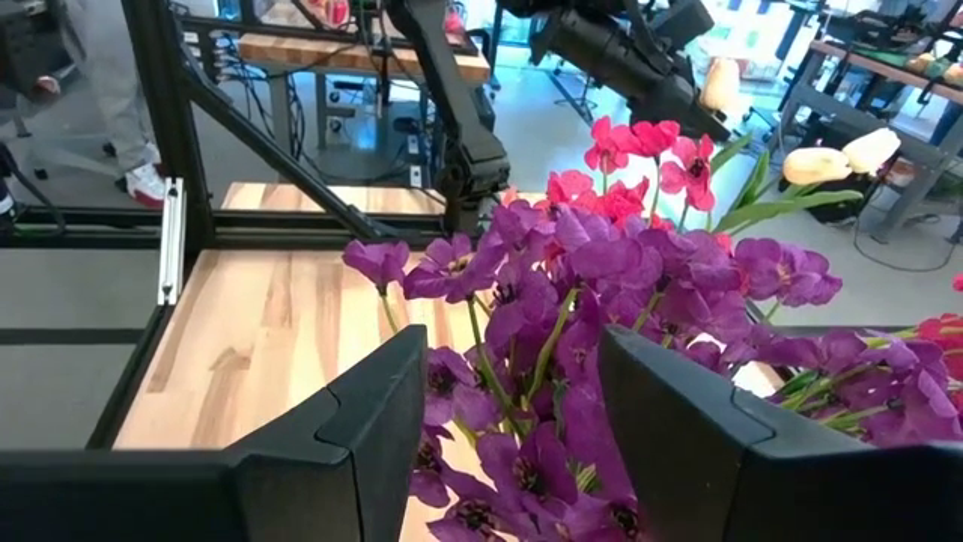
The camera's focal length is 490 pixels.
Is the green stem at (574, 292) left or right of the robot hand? It's right for the green stem at (574, 292).
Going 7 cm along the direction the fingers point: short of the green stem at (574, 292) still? no
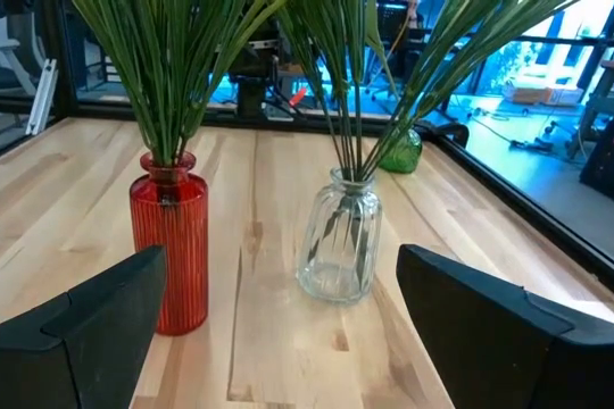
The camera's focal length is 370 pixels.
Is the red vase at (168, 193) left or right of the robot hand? It's left for the red vase.
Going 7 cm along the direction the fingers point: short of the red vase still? yes
